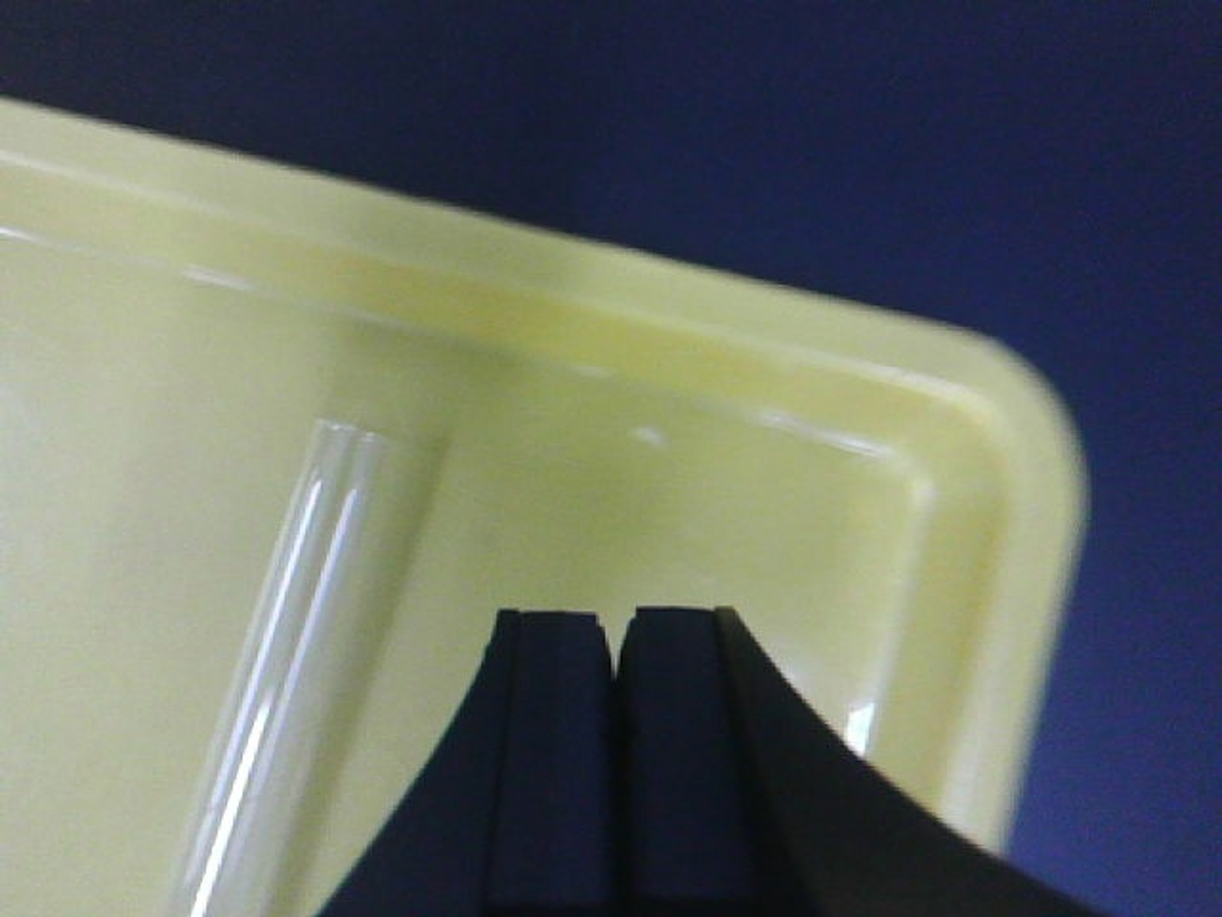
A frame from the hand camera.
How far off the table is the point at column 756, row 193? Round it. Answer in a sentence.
Relative to the table, the height of the point at column 756, row 193 is 0 centimetres.
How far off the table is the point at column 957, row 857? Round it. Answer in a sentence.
Relative to the table, the height of the point at column 957, row 857 is 17 centimetres.
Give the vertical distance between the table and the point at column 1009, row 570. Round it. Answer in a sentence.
Relative to the table, the height of the point at column 1009, row 570 is 3 centimetres.
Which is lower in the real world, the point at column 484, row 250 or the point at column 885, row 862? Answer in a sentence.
Of the point at column 484, row 250 and the point at column 885, row 862, the point at column 484, row 250 is lower.
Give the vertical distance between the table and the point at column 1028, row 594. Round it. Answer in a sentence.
Measured up from the table, the point at column 1028, row 594 is at 3 centimetres.
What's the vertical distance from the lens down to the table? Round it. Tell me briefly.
The lens's height over the table is 24 centimetres.
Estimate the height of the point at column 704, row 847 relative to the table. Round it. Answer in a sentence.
Relative to the table, the height of the point at column 704, row 847 is 16 centimetres.
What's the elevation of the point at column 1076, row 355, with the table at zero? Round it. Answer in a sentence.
Measured up from the table, the point at column 1076, row 355 is at 0 centimetres.
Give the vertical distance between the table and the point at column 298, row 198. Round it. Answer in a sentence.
The point at column 298, row 198 is 3 centimetres above the table.
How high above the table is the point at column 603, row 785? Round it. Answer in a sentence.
Relative to the table, the height of the point at column 603, row 785 is 16 centimetres.
